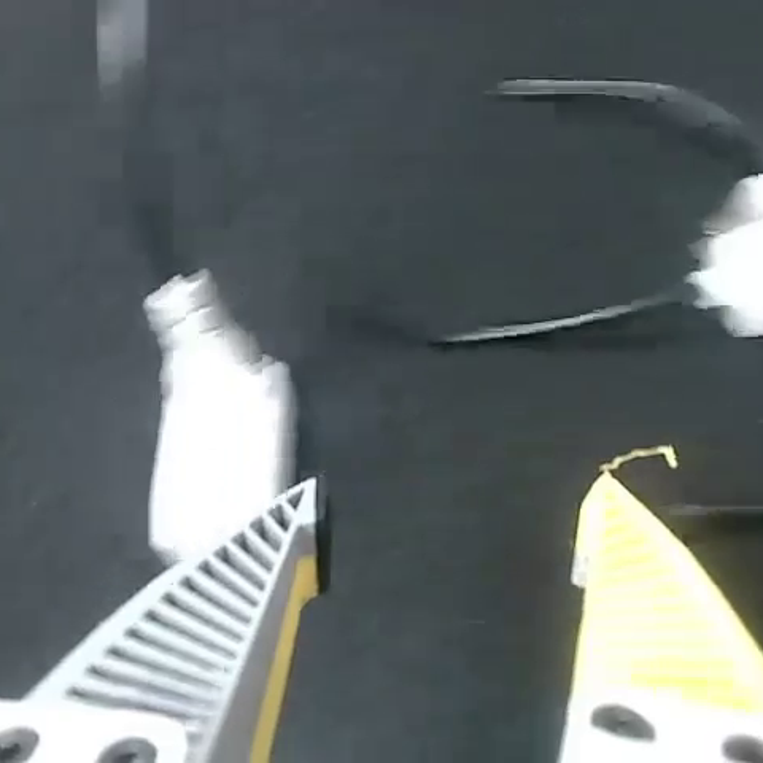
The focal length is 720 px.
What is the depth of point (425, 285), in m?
0.233
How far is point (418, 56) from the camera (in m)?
0.295
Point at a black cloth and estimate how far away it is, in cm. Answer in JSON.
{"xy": [361, 197], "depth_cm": 25.8}
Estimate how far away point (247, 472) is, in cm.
18.7
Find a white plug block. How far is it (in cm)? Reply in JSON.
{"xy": [226, 441], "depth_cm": 19.0}
